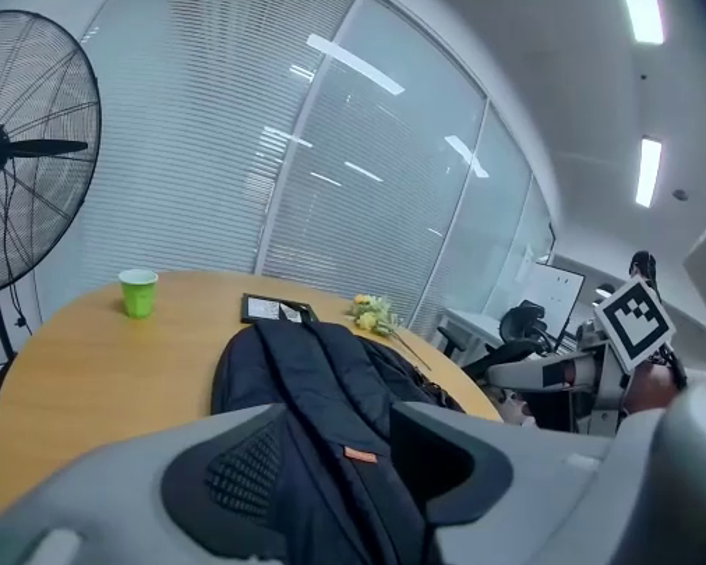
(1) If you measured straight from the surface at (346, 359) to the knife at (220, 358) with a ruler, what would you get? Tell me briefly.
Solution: This image doesn't seem to have a knife in it.
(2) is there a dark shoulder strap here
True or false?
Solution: True.
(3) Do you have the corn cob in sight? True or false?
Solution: False.
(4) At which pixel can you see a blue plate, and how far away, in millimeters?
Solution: I can't tell, because I don't see any blue plate.
